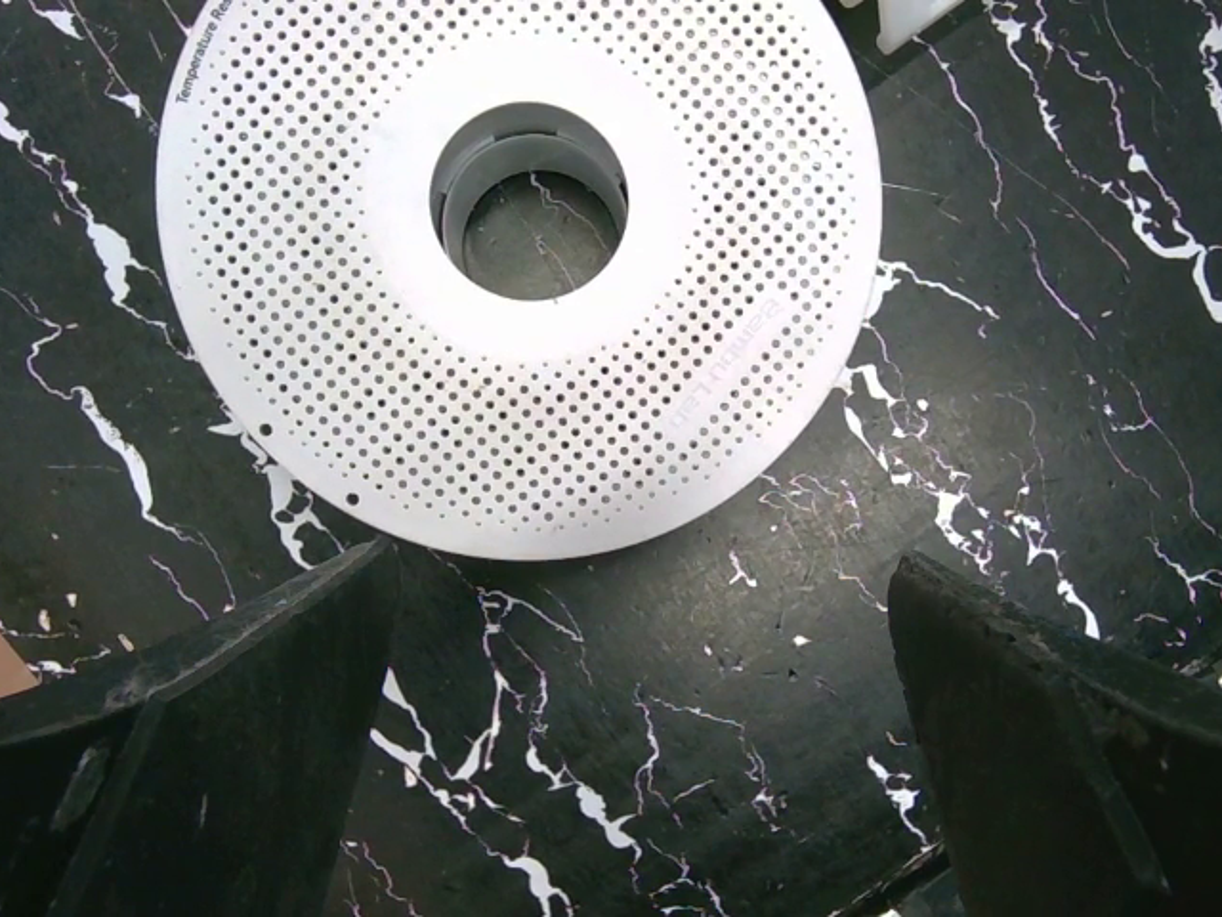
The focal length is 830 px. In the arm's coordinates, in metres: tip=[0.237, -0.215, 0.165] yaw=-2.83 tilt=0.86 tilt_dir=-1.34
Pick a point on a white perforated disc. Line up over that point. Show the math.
White perforated disc: at (335, 287)
Going straight down, the gripper lands at: (616, 525)
Offset right in the picture: about -0.077 m
Offset up in the picture: about 0.066 m
Picture right, in the arm's axes = (cos(yaw), sin(yaw)) = (cos(-2.83), sin(-2.83)) = (-0.952, -0.307)
Picture up, in the arm's axes = (-sin(yaw), cos(yaw)) = (0.307, -0.952)
Move = offset right * picture right + offset up * picture up = -0.077 * (-0.952, -0.307) + 0.066 * (0.307, -0.952) = (0.094, -0.039) m
Goal = tip + move = (0.237, -0.215) + (0.094, -0.039) = (0.331, -0.254) m
Distance to move = sqrt(0.094^2 + (-0.039)^2) = 0.102 m
Lined up already (within 0.02 m)? 0.102 >= 0.02, so no
